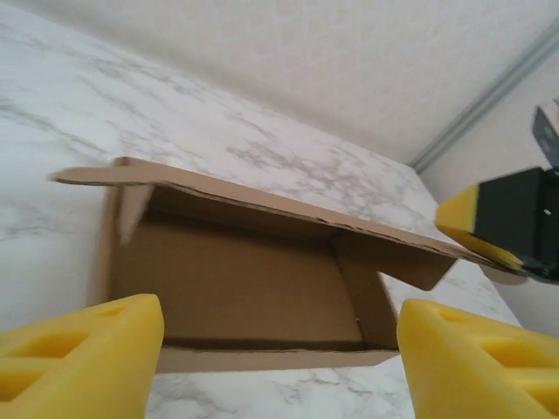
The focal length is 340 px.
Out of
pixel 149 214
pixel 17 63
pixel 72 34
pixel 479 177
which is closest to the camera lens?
pixel 149 214

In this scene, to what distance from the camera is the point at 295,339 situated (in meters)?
0.323

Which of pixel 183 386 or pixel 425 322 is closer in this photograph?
pixel 425 322

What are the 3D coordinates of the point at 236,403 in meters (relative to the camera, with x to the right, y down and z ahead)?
(-0.032, 0.149, 0.258)

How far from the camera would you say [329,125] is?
29.77 inches

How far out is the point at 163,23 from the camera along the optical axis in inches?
20.39

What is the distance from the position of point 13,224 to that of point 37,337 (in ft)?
0.795

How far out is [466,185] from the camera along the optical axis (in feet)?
2.667

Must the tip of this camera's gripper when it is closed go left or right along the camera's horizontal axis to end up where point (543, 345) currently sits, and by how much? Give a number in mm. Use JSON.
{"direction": "right", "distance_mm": 52}

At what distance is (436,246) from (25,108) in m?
0.391

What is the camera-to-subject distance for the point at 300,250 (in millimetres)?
411

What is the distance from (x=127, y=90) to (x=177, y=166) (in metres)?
0.140

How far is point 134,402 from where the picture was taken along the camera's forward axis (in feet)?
0.262

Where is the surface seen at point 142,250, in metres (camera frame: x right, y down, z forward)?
(-0.118, 0.037, 0.297)

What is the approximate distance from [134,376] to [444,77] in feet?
2.690

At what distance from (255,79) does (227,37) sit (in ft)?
0.308

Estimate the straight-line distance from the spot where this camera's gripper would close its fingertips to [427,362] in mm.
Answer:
38

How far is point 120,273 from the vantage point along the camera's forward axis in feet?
0.893

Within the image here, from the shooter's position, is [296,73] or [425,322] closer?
[425,322]

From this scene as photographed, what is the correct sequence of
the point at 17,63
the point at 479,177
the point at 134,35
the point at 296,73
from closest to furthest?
1. the point at 17,63
2. the point at 134,35
3. the point at 296,73
4. the point at 479,177

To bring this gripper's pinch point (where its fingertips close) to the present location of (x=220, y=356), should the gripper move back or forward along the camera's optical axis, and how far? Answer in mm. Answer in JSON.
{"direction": "forward", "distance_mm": 138}

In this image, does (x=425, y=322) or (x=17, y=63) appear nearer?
(x=425, y=322)

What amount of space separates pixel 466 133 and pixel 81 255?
866 millimetres

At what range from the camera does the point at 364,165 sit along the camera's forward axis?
716 mm

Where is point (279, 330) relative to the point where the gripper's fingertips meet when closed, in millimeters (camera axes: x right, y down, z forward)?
(0, 84, 223)

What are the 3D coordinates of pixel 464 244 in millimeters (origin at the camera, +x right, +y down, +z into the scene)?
(134, 27, 245)

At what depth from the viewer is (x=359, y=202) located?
58.8 centimetres
